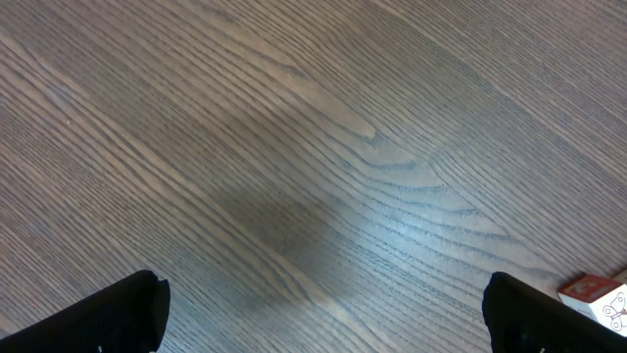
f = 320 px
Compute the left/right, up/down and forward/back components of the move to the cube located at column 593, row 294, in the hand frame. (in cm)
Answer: 19.9 centimetres to the right; 10.2 centimetres down; 9.5 centimetres forward
